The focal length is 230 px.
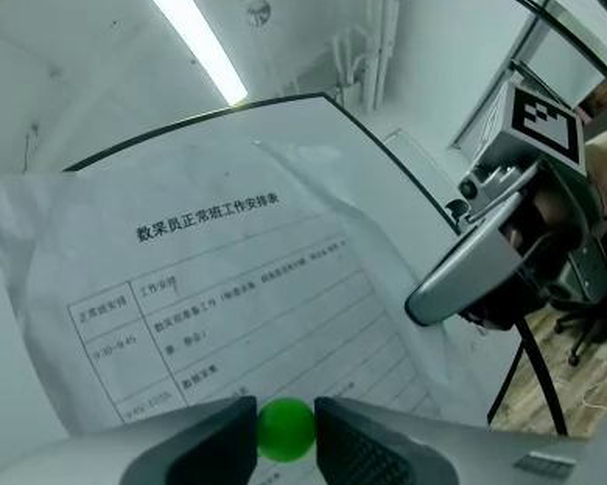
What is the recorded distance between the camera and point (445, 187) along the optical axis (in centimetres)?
269.9

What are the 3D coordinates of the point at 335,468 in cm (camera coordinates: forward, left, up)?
(7.7, -1.7, -10.1)

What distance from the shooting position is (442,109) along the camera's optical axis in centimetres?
245.1

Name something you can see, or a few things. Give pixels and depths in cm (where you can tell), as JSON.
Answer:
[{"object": "ceiling strip light", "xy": [195, 34]}, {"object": "small round green magnet", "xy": [287, 429], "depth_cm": 9.3}]

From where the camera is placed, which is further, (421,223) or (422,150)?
(422,150)

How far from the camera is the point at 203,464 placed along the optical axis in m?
0.05

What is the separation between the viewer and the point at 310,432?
0.10 m

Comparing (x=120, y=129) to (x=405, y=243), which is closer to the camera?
(x=405, y=243)

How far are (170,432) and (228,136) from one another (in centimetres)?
48.7

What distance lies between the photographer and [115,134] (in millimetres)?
1830

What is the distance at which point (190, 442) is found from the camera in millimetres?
51

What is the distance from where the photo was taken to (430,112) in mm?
2641

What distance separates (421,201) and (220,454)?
571 mm

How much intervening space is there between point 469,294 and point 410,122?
138.75 inches

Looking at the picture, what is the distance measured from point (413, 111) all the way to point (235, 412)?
361.6 centimetres

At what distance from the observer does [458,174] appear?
267.3 cm

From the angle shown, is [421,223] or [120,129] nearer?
[421,223]

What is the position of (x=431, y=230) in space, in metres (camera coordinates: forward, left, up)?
(0.484, -0.277, 0.031)
